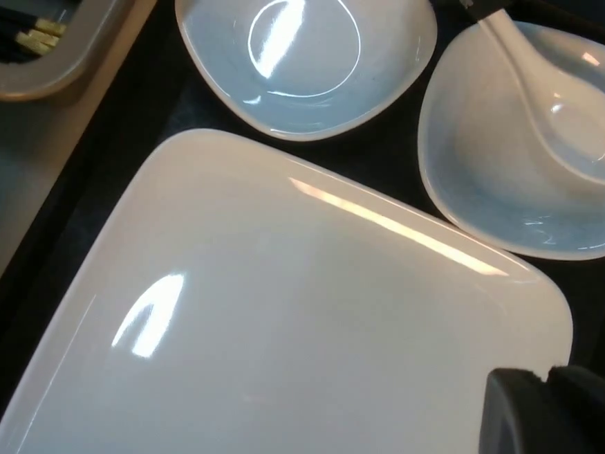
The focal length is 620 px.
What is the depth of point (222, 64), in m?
0.33
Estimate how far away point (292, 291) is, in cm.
31.6
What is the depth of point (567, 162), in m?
0.34
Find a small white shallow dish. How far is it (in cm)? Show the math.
Location: (307, 63)
Endpoints: (199, 70), (422, 70)
Span in pixels = 422 - 199 = 223 px
Actual span ~ 11.6 cm
Distance = focal length * actual span / span in pixels = 620 * 11.6 / 223 = 32.3 cm
